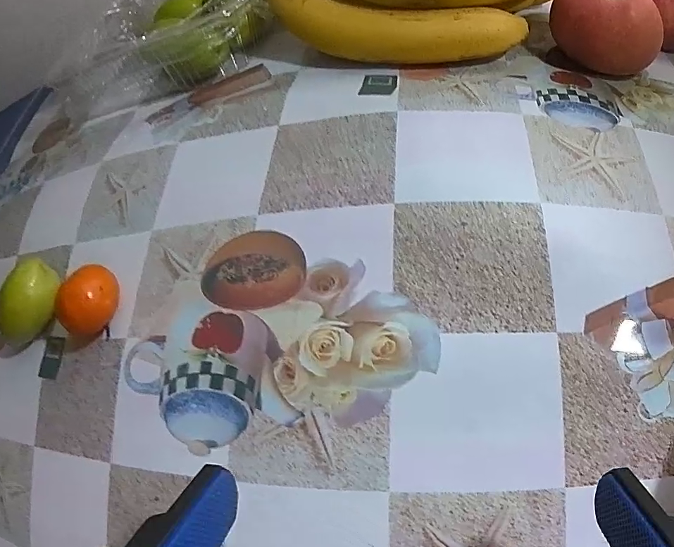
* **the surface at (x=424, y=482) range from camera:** 14 cm.
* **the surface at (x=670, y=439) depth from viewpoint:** 12 cm.
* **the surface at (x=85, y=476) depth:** 17 cm.
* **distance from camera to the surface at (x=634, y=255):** 16 cm.
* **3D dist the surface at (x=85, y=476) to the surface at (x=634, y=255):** 28 cm.
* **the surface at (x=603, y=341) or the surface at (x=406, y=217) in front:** The surface at (x=603, y=341).
